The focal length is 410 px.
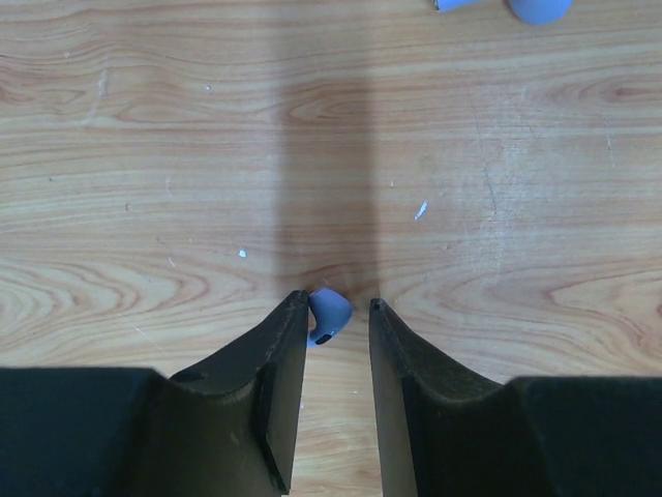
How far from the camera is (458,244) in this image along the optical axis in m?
0.14

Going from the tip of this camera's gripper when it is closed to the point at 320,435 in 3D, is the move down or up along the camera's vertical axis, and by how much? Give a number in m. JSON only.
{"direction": "down", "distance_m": 0.067}

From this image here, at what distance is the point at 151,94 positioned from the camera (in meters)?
0.12

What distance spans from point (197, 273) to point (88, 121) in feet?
0.20

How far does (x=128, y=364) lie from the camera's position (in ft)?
0.58

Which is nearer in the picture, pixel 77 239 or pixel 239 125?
pixel 239 125

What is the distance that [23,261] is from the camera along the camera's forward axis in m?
0.15

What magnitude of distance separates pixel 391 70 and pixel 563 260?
85 mm

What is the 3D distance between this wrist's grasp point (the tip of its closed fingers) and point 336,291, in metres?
0.004

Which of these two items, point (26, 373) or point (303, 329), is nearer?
point (26, 373)

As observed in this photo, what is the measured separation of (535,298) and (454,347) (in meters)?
0.04

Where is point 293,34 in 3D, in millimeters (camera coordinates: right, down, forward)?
(-12, -60, 111)

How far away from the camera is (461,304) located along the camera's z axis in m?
0.15

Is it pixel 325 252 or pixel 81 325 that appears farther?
pixel 81 325

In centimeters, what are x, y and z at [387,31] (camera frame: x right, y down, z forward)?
(1.4, -6.0, 10.9)

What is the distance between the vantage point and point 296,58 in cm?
11.4

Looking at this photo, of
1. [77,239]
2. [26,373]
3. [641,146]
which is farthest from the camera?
[77,239]

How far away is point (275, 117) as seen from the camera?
122 mm

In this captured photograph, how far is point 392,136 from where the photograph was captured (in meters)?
0.12

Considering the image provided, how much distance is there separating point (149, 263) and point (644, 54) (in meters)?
0.17

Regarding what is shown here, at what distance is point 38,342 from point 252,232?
0.12 meters

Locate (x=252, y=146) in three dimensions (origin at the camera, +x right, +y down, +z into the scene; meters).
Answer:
(-0.026, -0.033, 0.126)

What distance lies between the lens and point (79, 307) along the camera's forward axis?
6.38 inches

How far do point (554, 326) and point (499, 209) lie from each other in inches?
2.15

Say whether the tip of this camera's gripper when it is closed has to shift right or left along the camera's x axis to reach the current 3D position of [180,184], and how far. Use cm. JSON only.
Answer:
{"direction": "left", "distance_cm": 5.1}

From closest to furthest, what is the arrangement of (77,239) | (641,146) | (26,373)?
(26,373) → (641,146) → (77,239)

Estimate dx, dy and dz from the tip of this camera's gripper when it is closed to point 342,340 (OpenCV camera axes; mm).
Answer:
(3, 16, 11)
